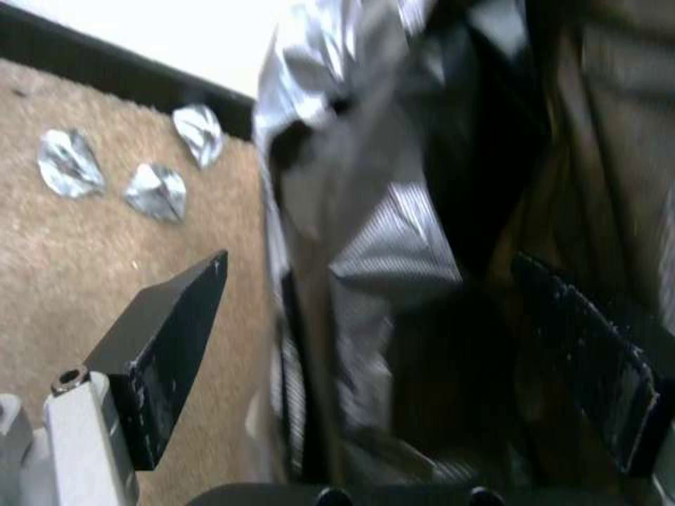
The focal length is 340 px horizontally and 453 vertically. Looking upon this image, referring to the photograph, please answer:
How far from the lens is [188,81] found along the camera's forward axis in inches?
15.55

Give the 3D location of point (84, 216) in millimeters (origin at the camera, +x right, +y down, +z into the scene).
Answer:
(-250, -29, 336)

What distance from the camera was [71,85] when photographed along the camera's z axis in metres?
0.375

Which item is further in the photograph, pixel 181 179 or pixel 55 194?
pixel 181 179

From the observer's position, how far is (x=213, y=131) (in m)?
0.418

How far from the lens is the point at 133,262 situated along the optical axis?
342 millimetres

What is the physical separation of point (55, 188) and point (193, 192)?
0.414 feet

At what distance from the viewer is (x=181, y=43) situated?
36.7cm

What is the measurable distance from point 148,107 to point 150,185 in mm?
84

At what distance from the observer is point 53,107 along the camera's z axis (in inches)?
14.21

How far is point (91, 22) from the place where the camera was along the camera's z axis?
1.128 ft

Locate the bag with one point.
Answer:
(394, 210)

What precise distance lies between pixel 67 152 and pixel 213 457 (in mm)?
270

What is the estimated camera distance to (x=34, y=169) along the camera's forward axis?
0.331 metres

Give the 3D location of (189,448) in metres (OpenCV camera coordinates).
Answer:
(-0.134, 0.131, 0.308)

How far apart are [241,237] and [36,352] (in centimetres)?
19.9
